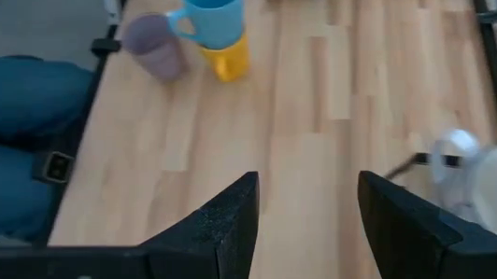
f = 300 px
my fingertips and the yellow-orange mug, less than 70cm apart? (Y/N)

Y

